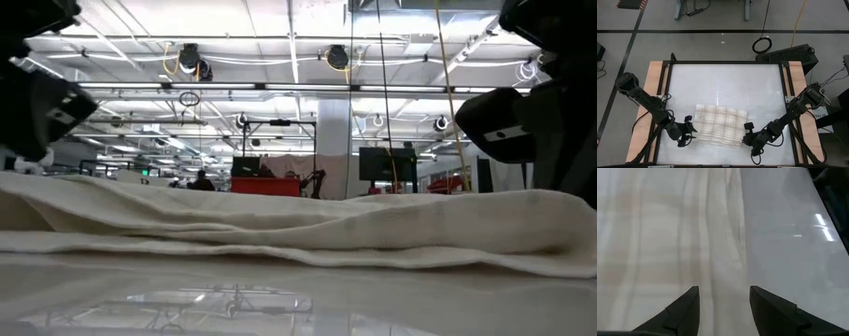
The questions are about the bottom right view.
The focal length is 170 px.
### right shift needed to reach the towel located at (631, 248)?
No.

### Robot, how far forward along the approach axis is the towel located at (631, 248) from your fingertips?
2.8 in along the approach axis.

